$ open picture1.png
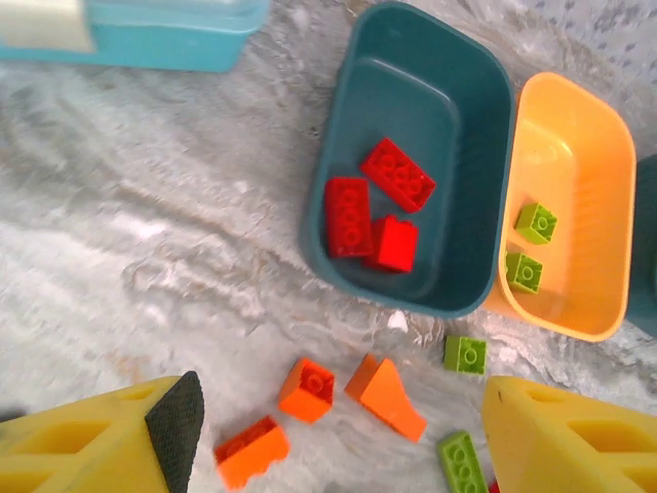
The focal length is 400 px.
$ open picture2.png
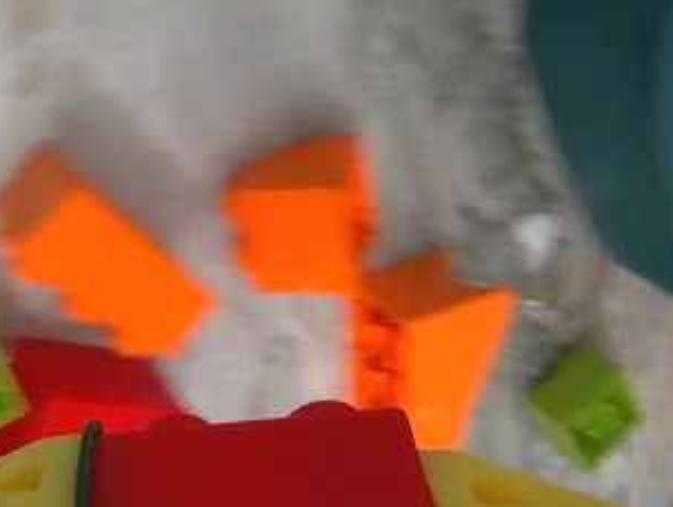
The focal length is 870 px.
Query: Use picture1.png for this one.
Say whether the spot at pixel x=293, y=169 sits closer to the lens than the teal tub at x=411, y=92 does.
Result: Yes
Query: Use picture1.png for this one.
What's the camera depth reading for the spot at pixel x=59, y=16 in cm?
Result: 21.8 cm
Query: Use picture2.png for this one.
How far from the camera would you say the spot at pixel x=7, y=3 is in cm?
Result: 18.3 cm
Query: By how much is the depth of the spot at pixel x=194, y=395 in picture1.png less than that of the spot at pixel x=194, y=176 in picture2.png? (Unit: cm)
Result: 13.6 cm
